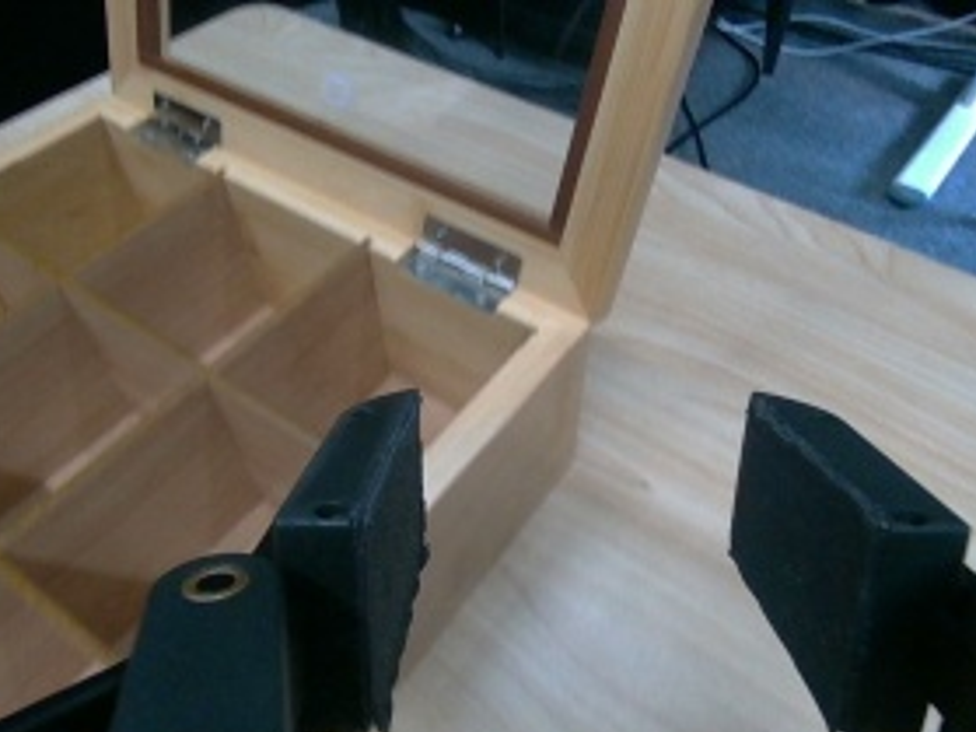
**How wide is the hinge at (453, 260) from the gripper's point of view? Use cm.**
1.8 centimetres

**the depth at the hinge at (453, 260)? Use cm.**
24.5 centimetres

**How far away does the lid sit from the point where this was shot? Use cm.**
30.2 centimetres

